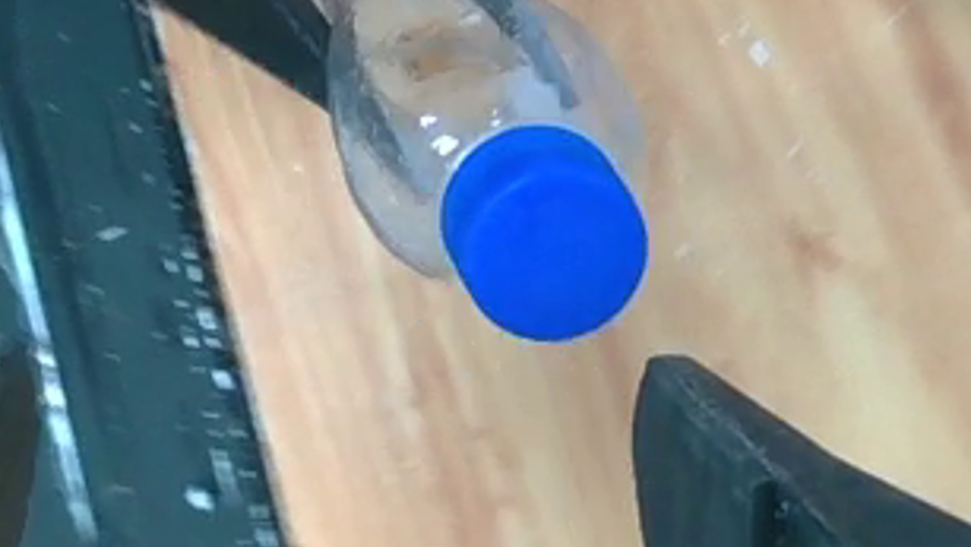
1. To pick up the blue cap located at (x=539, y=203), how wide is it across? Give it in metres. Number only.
0.029
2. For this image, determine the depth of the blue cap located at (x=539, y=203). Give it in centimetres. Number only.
20.8
